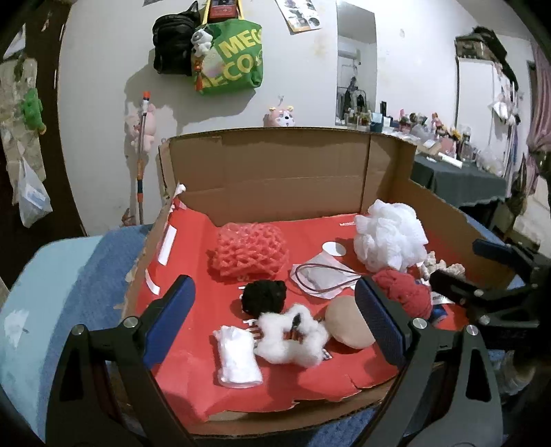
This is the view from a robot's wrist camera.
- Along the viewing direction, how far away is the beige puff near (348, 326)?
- 14.5 cm
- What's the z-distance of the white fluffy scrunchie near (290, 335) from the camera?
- 15.5 cm
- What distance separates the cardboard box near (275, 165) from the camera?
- 27.6 cm
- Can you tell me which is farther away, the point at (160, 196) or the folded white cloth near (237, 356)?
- the point at (160, 196)
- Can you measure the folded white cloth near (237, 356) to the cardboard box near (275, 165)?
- 22.8 cm
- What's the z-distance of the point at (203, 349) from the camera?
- 13.8 cm
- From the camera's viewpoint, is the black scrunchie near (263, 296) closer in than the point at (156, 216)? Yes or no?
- yes
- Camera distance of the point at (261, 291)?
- 16.7 cm
